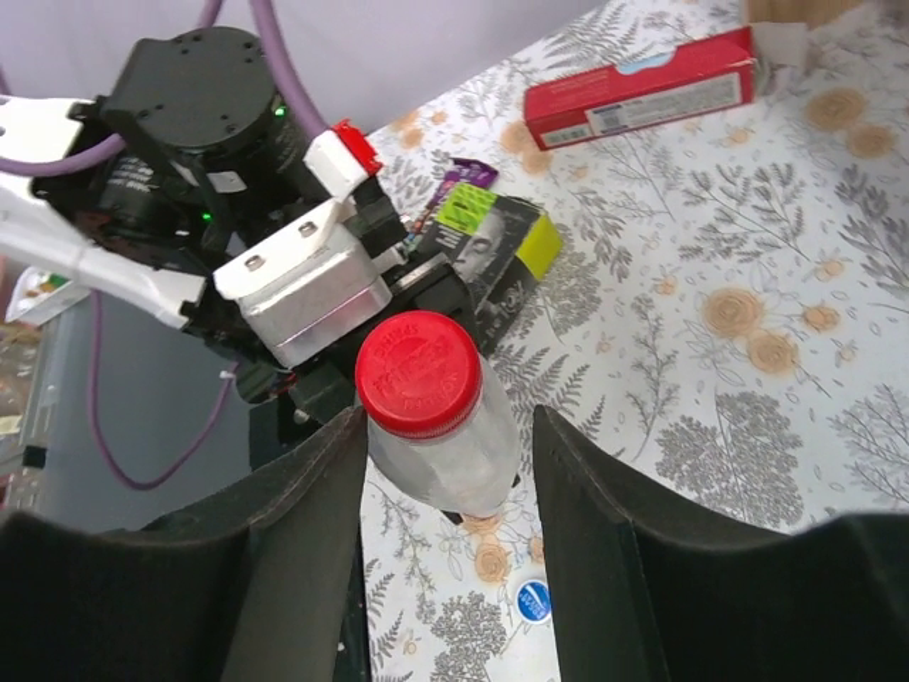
What's the grasp width for the red cap at (418, 375) in cm? Return JSON.

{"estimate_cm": 2.9}

How far into the scene is the bottle at (443, 426), counting from the camera in cm? Return JSON.

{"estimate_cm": 12.6}

The blue-white cap at (534, 604) is how far from the bottle at (443, 426) in cm? Return JSON.

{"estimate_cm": 30.4}

